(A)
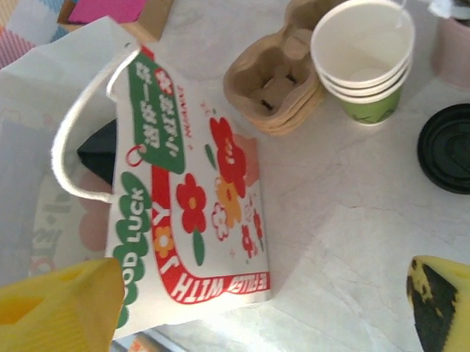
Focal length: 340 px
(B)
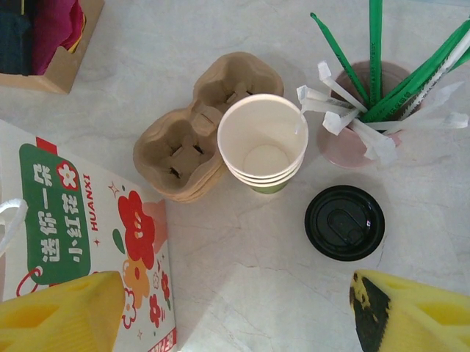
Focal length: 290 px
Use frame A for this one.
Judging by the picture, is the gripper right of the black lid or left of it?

left

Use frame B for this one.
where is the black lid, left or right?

right

